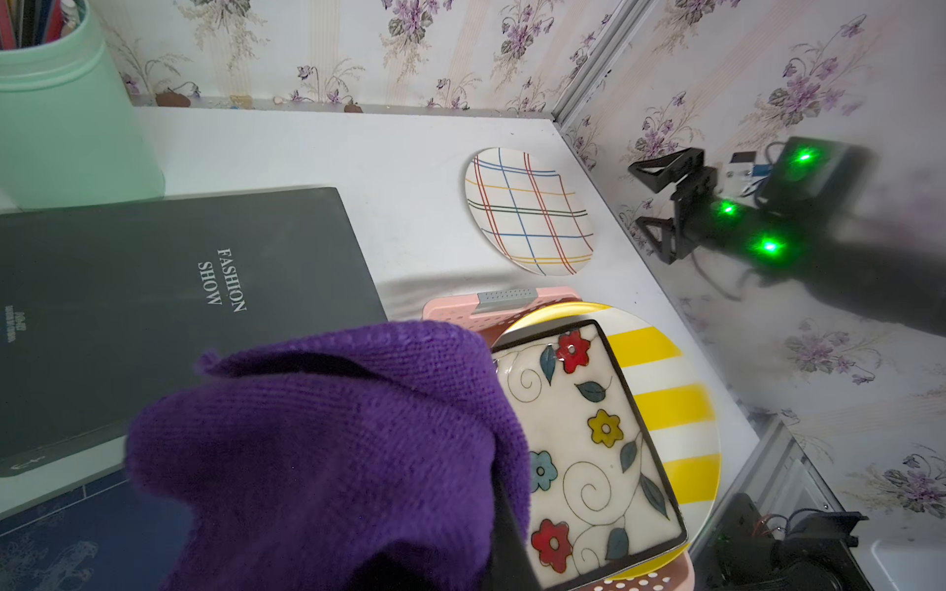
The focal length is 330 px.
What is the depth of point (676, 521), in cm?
31.3
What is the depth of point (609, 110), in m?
0.742
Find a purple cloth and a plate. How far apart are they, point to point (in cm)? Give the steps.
Purple cloth: at (362, 438), depth ≈ 6.1 cm
Plate: at (533, 220), depth ≈ 56.8 cm
Offset in the image plane ≈ 19.3 cm
Depth offset = 56.8 - 6.1 = 50.7 cm
Distance = √(offset in the image plane² + depth offset²) = √(19.3² + 50.7²) = 54.2 cm
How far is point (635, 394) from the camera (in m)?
0.363
